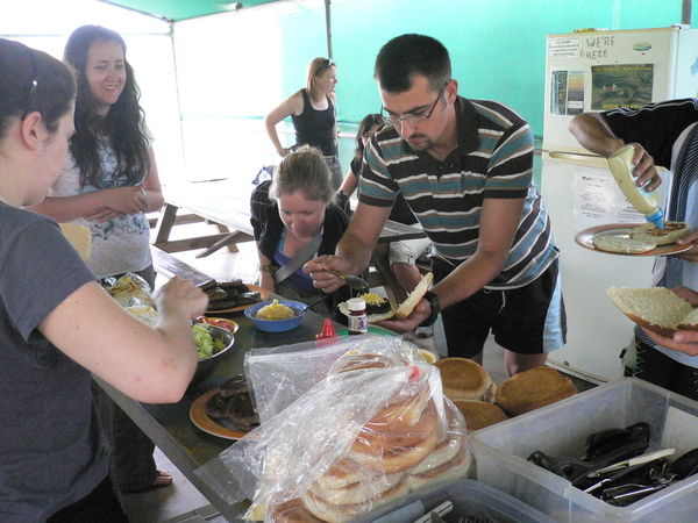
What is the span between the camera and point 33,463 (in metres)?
1.25

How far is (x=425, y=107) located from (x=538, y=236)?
2.49 feet

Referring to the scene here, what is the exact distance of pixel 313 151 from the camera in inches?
118

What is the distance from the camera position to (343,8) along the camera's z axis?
666 cm

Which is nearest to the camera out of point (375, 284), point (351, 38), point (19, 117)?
point (19, 117)

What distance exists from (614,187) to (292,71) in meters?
5.31

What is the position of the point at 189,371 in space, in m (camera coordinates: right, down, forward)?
(-0.28, 0.20, 1.12)

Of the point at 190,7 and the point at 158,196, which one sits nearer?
the point at 158,196

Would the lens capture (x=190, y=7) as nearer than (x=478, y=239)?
No

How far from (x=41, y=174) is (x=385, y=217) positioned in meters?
1.48

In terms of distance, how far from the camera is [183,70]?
1081 cm

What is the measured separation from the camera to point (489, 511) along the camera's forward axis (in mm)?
1015

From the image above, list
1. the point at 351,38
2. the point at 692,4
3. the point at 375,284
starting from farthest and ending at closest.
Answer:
the point at 351,38 → the point at 375,284 → the point at 692,4

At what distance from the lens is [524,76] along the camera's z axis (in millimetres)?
4566

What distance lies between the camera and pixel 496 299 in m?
2.47

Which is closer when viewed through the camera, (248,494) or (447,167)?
(248,494)

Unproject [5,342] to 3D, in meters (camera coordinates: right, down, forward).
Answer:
(-0.61, 0.14, 1.12)

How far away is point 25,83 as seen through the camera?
110 cm

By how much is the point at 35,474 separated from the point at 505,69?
14.2ft

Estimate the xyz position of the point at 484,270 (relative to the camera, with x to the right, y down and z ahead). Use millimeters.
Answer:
(441, 28, 2057)

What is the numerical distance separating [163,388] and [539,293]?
67.7 inches

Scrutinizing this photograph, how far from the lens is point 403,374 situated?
3.67ft

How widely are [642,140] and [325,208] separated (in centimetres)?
138
